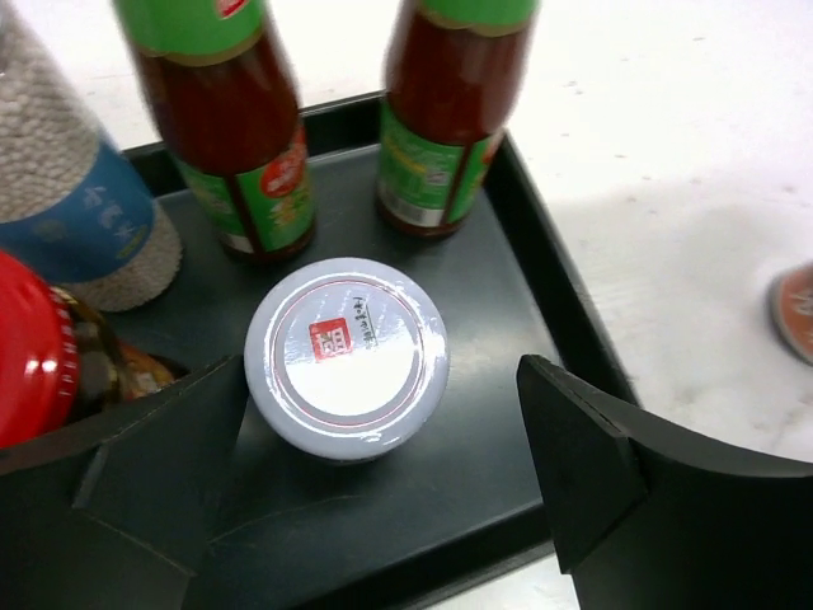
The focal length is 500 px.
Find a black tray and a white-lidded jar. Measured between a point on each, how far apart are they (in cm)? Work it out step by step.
Black tray: at (408, 528), depth ≈ 22.1 cm
White-lidded jar: at (348, 346), depth ≈ 14.0 cm
Offset across the image ≈ 8.9 cm
Depth offset = 22.1 − 14.0 = 8.1 cm
Total distance = √(offset across the image² + depth offset²) = √(8.9² + 8.1²) = 12.0 cm
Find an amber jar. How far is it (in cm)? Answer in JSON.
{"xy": [66, 369], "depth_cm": 10.4}
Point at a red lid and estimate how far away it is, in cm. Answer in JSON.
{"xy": [38, 346], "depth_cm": 10.2}
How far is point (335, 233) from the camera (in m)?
0.265
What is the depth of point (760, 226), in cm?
28.9
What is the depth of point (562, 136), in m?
0.298
